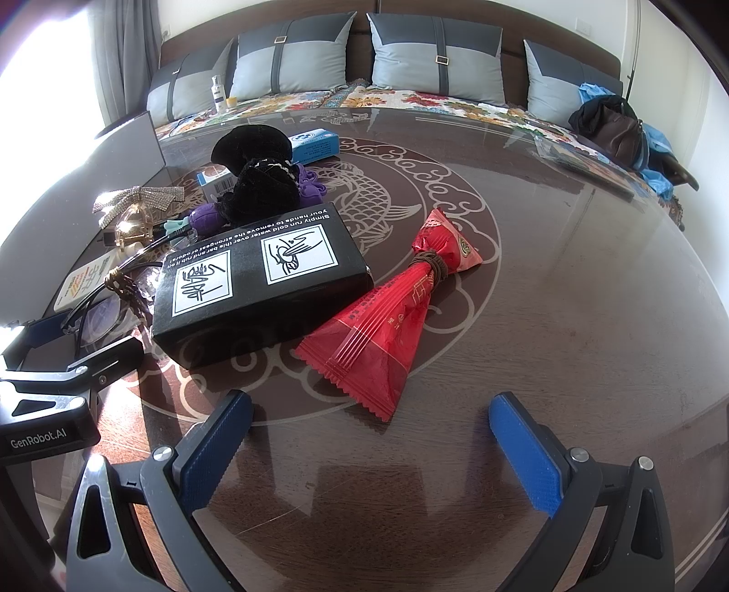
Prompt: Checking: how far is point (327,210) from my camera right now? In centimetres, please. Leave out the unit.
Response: 13.9

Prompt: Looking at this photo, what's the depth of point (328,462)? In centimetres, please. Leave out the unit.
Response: 9.9

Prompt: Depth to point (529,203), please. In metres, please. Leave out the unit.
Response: 0.215

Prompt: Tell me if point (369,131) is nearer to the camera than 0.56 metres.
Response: yes

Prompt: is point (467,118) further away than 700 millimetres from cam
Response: no

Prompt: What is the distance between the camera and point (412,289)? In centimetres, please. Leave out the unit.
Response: 11.3

